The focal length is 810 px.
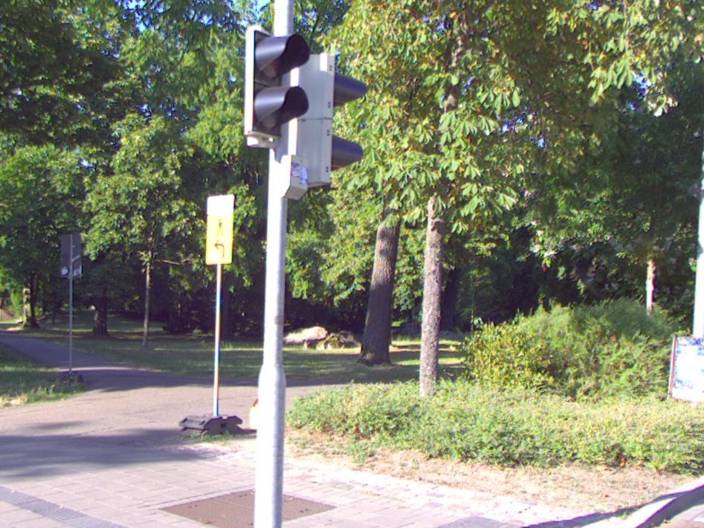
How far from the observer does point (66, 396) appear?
13.6 metres

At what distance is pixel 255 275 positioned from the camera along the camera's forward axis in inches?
1847

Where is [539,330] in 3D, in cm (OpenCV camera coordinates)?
(318, 114, 1496)

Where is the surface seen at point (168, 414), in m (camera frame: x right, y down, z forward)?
(-2.61, 2.05, 11.26)

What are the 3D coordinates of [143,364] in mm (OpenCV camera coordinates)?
(-5678, 2599, 21527)

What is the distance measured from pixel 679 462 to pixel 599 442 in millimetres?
813

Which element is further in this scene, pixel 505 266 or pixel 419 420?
pixel 505 266

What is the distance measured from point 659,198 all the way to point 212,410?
10.5m

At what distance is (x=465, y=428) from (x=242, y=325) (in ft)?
145

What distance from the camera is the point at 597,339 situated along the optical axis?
47.6 ft

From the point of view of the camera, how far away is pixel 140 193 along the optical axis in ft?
99.3

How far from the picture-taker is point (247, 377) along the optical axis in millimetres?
17580

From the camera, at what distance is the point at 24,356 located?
74.2ft

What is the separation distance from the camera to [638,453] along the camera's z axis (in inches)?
351

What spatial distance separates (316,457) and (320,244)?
1069 inches

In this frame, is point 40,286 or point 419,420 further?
point 40,286

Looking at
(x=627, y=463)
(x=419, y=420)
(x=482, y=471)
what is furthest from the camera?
(x=419, y=420)

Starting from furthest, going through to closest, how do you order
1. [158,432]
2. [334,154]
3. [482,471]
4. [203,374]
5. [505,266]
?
[505,266] → [203,374] → [158,432] → [482,471] → [334,154]

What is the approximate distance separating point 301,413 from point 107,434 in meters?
2.39

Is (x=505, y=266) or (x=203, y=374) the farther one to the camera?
(x=505, y=266)

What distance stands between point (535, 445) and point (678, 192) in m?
10.6

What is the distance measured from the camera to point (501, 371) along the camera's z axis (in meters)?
13.0

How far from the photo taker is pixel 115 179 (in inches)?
1188
